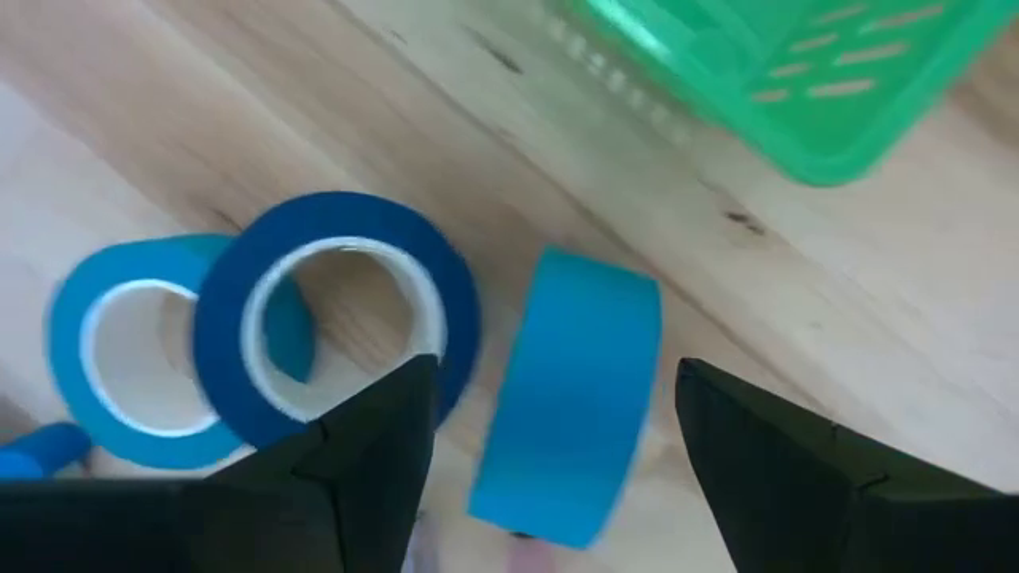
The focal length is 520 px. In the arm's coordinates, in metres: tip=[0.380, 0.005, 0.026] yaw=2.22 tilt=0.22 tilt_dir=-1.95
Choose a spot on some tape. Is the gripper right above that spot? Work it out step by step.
Tape: at (569, 390)
Where the gripper would land: (560, 377)
Offset right in the picture: about 0.001 m
Offset up in the picture: about 0.000 m
Picture right, in the arm's axes = (cos(yaw), sin(yaw)) = (cos(2.22), sin(2.22)) = (-0.605, 0.797)
Picture up, in the arm's axes = (-sin(yaw), cos(yaw)) = (-0.797, -0.605)
Move = offset right * picture right + offset up * picture up = 0.001 * (-0.605, 0.797) + 0.000 * (-0.797, -0.605) = (-0.001, 0.001) m
New position = tip + move = (0.380, 0.005) + (-0.001, 0.001) = (0.379, 0.006) m
Distance to move = sqrt((-0.001)^2 + 0.001^2) = 0.001 m
Lined up (within 0.02 m)? 0.001 < 0.02, so yes
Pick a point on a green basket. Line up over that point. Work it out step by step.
Green basket: at (796, 72)
Where the gripper would land: (560, 377)
Offset right in the picture: about 0.049 m
Offset up in the picture: about 0.065 m
Picture right, in the arm's axes = (cos(yaw), sin(yaw)) = (cos(2.22), sin(2.22)) = (-0.605, 0.797)
Picture up, in the arm's axes = (-sin(yaw), cos(yaw)) = (-0.797, -0.605)
Move = offset right * picture right + offset up * picture up = 0.049 * (-0.605, 0.797) + 0.065 * (-0.797, -0.605) = (-0.081, 0.000) m
New position = tip + move = (0.380, 0.005) + (-0.081, 0.000) = (0.299, 0.005) m
Distance to move = sqrt((-0.081)^2 + 0.000^2) = 0.081 m
Lined up already (within 0.02 m)? 0.081 >= 0.02, so no
